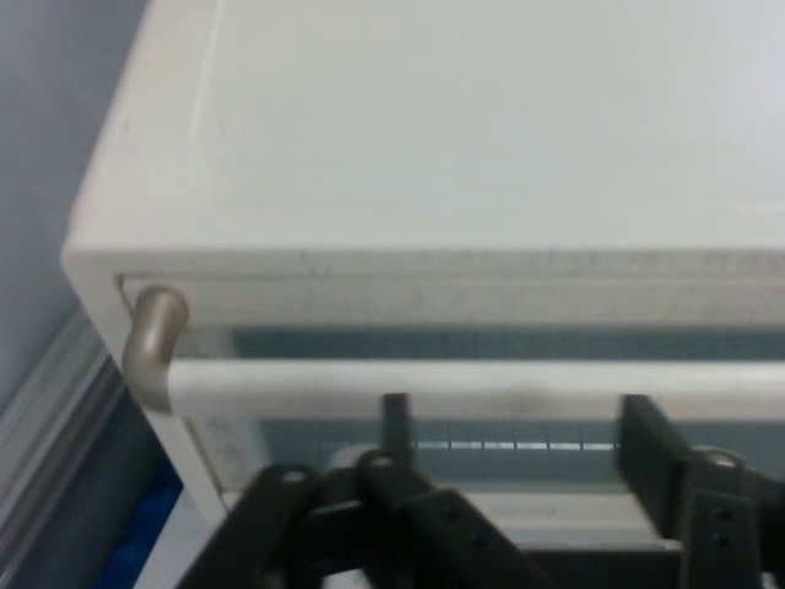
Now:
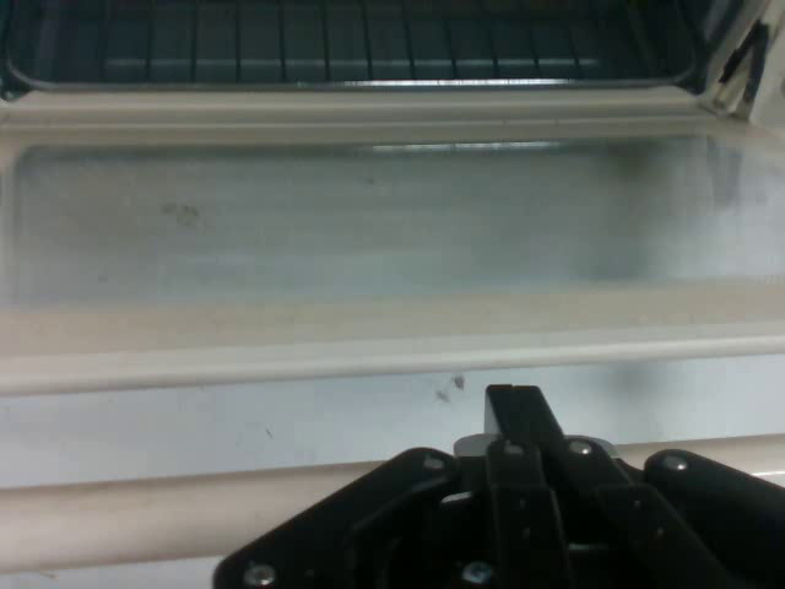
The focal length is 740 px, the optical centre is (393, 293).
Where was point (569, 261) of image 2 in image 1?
out of view
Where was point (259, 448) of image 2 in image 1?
out of view
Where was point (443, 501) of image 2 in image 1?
moved
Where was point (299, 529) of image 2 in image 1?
on the gripper
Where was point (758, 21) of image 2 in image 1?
out of view
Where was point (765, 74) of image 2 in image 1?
out of view
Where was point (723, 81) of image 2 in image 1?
out of view
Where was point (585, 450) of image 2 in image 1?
on the gripper
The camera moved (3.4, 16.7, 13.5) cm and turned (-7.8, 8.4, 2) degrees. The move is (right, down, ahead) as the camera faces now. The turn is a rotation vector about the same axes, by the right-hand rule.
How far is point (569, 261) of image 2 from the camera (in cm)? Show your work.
In image 1: out of view, so can't triangulate
Depth ≈ 41.5 cm
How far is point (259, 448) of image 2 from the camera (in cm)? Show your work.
In image 1: out of view, so can't triangulate
Depth ≈ 35.1 cm
